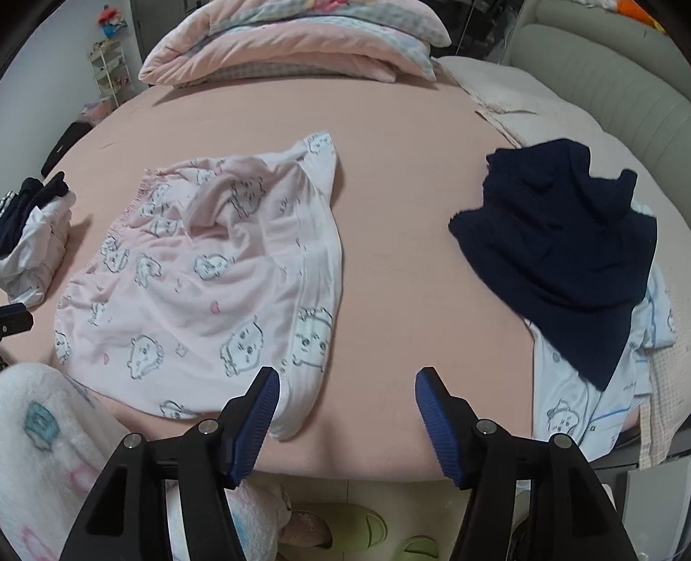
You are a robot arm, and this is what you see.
Input: If I'm looking through this camera, how far away is the spot at pixel (226, 437)?
1: 36 mm
2: 64 mm
Output: 2: 64 mm
Input: Does the spot at pixel (286, 79) appear deeper in the image than the spot at pixel (544, 326)?
1: Yes
2: No
Output: 1: Yes
Input: Of the spot at pixel (252, 418) and the spot at pixel (142, 293), is the latter farther from the camera?
1: Yes
2: No
Output: 1: Yes
Input: How far does the spot at pixel (364, 330) lie from the point of view of this shot?
1: 25 mm
2: 50 mm
3: 102 mm
4: 207 mm
Output: 4: 207 mm
Input: Tell me the distance from the viewpoint to the spot at pixel (462, 305).
1: 138 mm
2: 218 mm
Output: 2: 218 mm
